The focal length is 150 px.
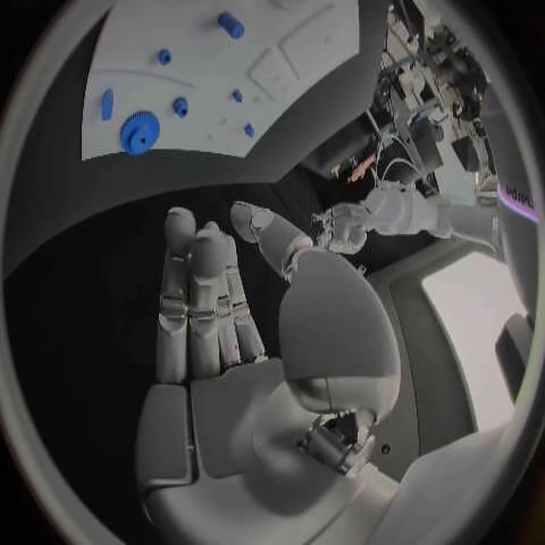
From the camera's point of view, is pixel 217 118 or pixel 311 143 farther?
pixel 311 143

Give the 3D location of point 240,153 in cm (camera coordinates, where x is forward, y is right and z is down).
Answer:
(37.6, -7.7, -26.4)

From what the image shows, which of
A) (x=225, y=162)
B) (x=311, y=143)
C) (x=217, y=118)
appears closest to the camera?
(x=217, y=118)

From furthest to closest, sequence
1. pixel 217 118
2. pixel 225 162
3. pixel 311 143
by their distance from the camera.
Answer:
pixel 311 143
pixel 225 162
pixel 217 118

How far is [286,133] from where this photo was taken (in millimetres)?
418

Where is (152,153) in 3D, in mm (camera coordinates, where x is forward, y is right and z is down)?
(193, -204, -167)

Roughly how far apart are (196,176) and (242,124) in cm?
16.6

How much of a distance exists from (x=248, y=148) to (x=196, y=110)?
0.214 m

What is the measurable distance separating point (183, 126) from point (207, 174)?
0.191 m

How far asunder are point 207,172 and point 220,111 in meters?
0.177

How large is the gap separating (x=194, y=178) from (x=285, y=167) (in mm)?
493

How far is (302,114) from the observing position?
0.355m

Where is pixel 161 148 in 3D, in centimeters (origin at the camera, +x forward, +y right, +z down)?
(19.6, -18.7, -17.4)

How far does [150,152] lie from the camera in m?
0.187

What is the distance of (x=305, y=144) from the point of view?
1.876 feet

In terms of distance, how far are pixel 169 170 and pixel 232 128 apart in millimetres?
154

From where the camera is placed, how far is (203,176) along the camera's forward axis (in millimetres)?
376

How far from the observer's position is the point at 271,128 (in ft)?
1.178

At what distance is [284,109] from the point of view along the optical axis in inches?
11.53

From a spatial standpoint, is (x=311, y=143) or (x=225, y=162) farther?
(x=311, y=143)

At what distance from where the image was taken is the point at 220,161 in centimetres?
36.6

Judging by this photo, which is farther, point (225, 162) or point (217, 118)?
point (225, 162)

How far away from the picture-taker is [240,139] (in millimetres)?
318
